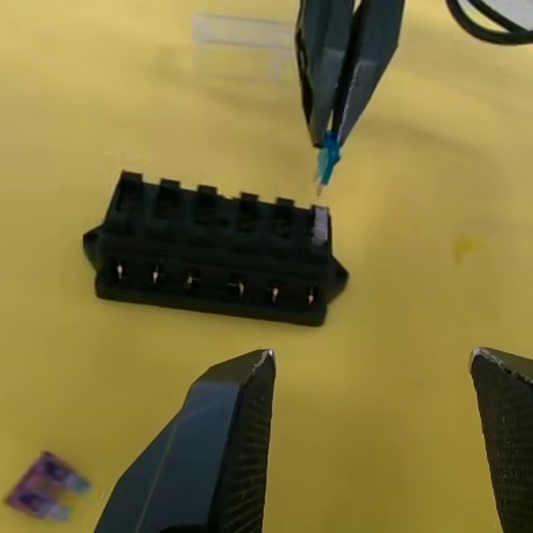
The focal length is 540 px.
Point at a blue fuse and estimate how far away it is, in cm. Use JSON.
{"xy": [329, 152], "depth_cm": 18.4}
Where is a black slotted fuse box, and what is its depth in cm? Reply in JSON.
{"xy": [173, 245], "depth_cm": 20.0}
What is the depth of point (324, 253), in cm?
20.7
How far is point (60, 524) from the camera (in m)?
0.158
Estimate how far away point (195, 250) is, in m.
0.202
